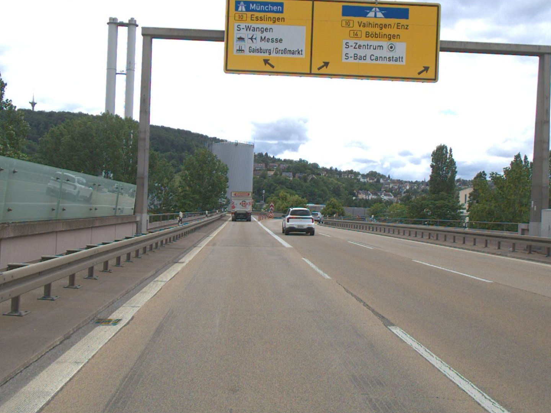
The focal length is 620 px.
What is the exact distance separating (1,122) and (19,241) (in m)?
18.4

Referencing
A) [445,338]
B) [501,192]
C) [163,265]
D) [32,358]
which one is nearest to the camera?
[32,358]

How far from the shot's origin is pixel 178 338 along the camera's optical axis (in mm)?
7114

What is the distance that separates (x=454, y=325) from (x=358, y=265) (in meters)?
9.22

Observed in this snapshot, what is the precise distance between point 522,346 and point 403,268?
966 centimetres

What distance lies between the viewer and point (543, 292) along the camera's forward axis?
39.0ft

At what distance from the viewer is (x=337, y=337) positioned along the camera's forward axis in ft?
24.4

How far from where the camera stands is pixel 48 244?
12.0 m

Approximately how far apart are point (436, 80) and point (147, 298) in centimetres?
1655

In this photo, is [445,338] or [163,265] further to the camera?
[163,265]

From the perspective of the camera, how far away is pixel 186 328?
7.82m

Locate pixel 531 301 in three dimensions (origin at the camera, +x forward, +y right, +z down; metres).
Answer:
(10.70, 4.37, 1.54)

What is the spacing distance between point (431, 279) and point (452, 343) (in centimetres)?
705

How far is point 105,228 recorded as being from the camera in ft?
55.8

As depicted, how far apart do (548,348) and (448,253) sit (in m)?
16.1

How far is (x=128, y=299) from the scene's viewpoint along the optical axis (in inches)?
395

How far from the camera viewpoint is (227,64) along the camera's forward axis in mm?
22837

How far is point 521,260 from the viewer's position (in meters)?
20.1

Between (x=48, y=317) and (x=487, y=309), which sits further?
(x=487, y=309)

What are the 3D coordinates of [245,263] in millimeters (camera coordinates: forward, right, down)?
(17578, -862, 1555)

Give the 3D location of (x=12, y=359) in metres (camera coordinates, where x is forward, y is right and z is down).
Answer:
(5.67, -2.45, 1.35)

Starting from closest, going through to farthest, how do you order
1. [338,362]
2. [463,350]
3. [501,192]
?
[338,362], [463,350], [501,192]

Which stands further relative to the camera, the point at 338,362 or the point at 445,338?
the point at 445,338
